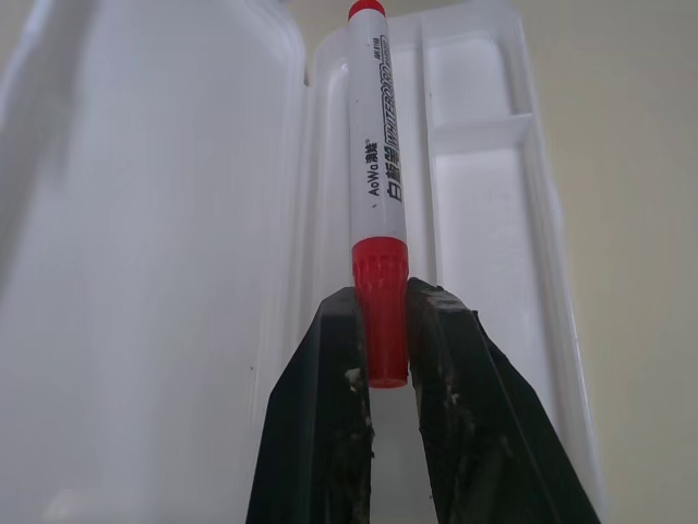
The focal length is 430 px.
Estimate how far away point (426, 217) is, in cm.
16.4
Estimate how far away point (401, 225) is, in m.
0.107
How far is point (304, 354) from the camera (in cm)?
7.3
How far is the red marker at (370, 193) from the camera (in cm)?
11.0
